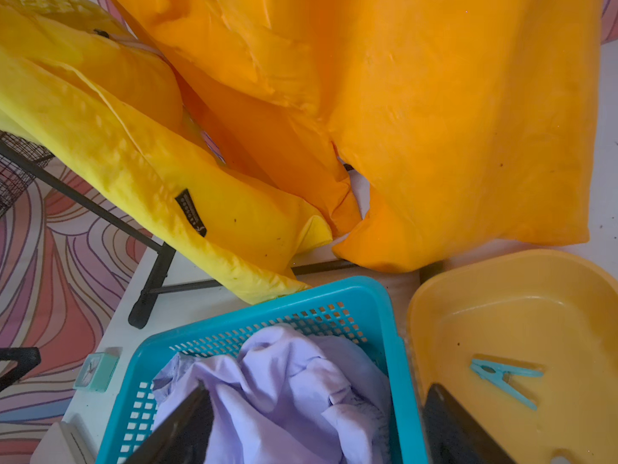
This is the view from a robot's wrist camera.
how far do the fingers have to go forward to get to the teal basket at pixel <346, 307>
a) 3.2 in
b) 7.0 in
b
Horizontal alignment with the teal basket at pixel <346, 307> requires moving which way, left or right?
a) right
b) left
a
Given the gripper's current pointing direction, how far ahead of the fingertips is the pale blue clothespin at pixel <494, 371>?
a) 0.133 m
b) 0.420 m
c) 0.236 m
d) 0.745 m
a
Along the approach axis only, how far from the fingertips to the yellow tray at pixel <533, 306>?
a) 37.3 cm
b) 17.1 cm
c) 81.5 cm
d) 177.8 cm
b
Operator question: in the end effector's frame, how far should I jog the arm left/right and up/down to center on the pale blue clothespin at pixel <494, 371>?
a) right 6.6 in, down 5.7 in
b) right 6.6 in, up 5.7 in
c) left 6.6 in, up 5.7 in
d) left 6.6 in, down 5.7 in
a
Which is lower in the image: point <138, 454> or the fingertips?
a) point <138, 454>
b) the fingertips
a
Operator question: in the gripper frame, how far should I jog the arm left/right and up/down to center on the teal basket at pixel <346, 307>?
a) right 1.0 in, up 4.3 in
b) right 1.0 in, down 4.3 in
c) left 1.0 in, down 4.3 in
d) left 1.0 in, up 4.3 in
b
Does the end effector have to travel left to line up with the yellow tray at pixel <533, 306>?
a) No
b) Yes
a
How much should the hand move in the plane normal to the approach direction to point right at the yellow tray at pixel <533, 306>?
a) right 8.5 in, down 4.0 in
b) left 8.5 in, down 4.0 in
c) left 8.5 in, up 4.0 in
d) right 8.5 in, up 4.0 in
a
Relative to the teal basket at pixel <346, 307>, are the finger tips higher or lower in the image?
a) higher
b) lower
b
